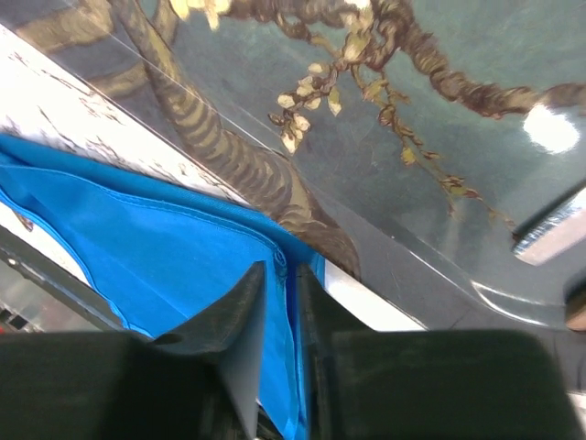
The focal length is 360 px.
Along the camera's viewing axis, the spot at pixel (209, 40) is 10.8 centimetres out.
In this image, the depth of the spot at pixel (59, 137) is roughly 20.0 centimetres.
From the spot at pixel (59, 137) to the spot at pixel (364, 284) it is 18.7 centimetres.
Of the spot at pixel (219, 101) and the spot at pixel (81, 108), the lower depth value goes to the spot at pixel (219, 101).
